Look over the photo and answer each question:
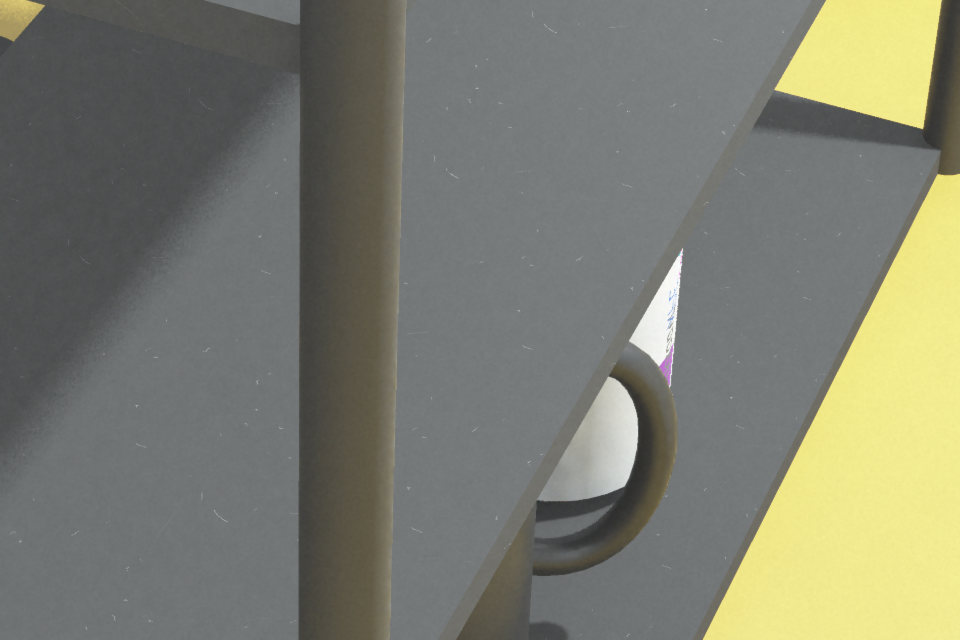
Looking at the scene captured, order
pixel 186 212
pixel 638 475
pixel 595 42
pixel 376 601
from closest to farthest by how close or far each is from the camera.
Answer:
pixel 376 601 → pixel 186 212 → pixel 595 42 → pixel 638 475

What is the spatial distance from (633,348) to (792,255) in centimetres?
19.0

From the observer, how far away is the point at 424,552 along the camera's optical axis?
712mm

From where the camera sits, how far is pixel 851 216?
1075 mm

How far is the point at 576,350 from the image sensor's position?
760 millimetres

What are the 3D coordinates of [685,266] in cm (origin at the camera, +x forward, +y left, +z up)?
(105.5, -6.0, 1.6)

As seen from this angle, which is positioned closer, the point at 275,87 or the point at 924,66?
the point at 275,87

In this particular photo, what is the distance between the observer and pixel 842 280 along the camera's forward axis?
3.452ft

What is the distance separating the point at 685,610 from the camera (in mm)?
946

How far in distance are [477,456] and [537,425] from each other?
16mm

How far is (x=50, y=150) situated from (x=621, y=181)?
128mm

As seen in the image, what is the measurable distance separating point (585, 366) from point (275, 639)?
10.3cm

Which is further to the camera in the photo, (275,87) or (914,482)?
(914,482)

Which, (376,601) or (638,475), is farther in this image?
(638,475)

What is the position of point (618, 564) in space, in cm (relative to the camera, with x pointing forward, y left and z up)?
(95.9, -3.7, -6.5)

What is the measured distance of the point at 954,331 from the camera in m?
1.05

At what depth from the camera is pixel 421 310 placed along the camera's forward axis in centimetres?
76.8

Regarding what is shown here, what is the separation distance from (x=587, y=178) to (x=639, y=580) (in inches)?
7.12

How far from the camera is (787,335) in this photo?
103.3cm

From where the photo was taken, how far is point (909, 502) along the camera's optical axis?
0.99m

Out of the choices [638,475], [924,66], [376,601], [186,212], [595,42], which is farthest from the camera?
[924,66]

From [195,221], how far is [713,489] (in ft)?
0.79

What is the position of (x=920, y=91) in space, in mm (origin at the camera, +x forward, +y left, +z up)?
(1140, -139, 72)
